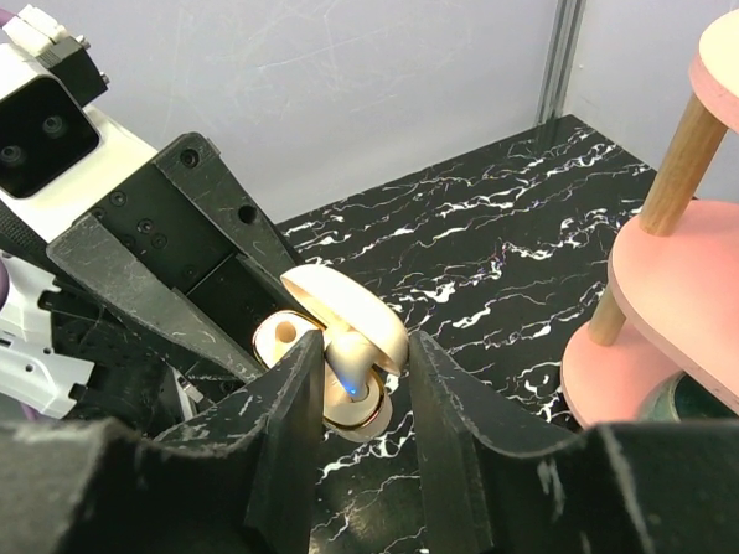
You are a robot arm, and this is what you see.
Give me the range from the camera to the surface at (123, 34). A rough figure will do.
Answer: Approx. 53 cm
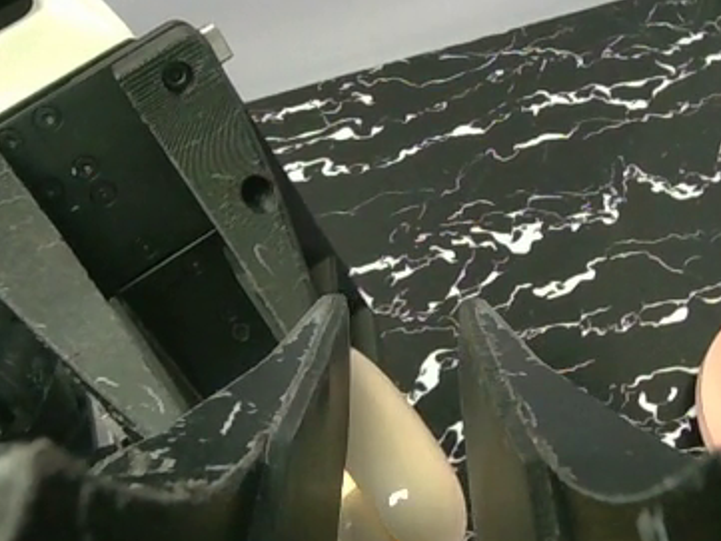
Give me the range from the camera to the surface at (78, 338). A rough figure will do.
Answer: Approx. 18 cm
